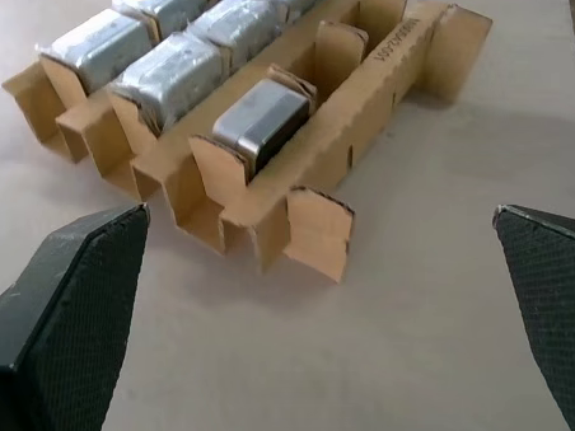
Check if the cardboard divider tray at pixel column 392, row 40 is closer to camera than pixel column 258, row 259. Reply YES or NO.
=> NO
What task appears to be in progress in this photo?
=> A gripper appears to be packing or unpacking items.
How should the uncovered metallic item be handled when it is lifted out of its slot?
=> It should be gripped gently by its sides and lifted straight up so that its surface is not scratched.
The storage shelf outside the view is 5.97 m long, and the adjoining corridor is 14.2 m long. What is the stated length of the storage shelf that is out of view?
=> The storage shelf is stated to be 5.97 m long.
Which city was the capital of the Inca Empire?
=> The capital of the Inca Empire was Cusco.
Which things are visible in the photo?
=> Cardboard holder, silver box-shaped items, clear wrapping, dark gripper fingers, pale surface
